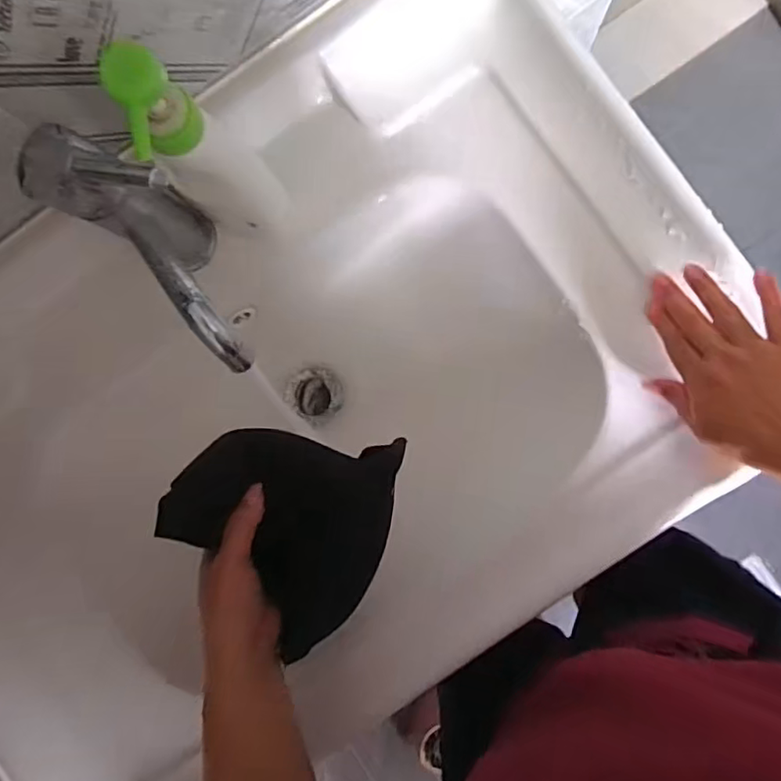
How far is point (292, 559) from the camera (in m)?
0.418
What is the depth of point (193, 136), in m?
0.370
